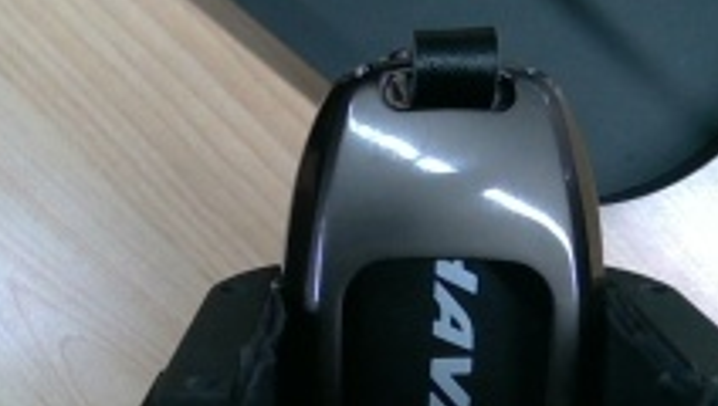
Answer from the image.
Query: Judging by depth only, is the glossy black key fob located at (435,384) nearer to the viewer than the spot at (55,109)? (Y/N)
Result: Y
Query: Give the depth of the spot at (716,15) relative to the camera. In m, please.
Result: ~0.254 metres
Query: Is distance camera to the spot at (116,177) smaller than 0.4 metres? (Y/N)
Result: Y
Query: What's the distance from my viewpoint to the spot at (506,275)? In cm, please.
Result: ~8.2 centimetres
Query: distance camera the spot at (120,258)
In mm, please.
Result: ~275 millimetres
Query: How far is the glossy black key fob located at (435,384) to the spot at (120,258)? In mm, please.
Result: ~216 millimetres
